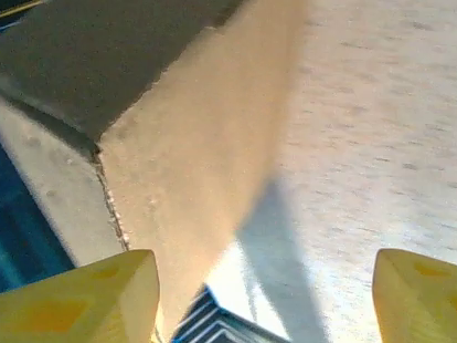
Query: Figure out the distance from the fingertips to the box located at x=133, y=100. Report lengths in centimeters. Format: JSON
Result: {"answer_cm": 5.5}
